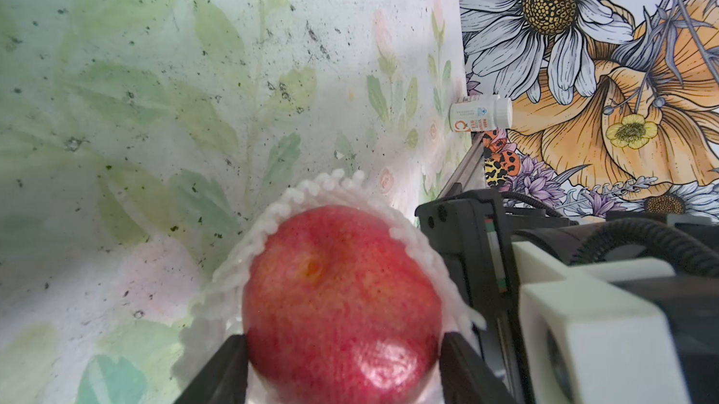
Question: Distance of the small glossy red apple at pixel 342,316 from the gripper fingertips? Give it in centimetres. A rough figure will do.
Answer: 2 centimetres.

